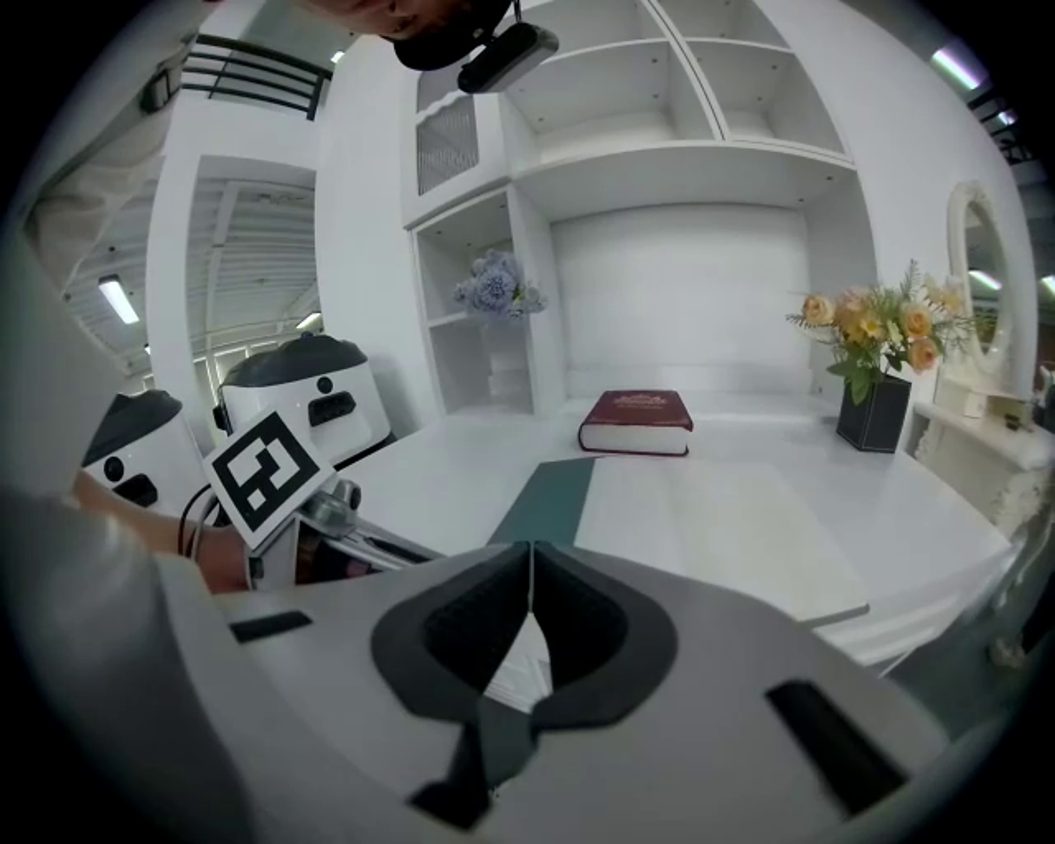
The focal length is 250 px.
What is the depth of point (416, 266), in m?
0.506
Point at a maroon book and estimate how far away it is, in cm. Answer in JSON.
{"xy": [650, 422], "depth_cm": 32.3}
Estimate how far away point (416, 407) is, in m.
0.993
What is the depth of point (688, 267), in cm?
48.9
